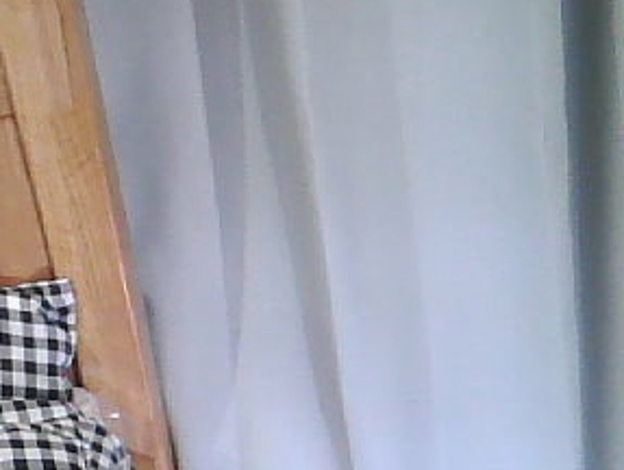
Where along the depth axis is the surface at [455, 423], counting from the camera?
Roughly 42.3in.

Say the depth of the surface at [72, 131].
Roughly 33.4in.

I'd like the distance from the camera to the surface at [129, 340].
Roughly 37.0in.

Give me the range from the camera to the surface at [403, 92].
Roughly 38.2in.

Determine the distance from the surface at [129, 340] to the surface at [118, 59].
Roughly 9.9in.

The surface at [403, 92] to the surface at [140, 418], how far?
Roughly 14.7in.

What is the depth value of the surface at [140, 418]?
Roughly 38.1in.

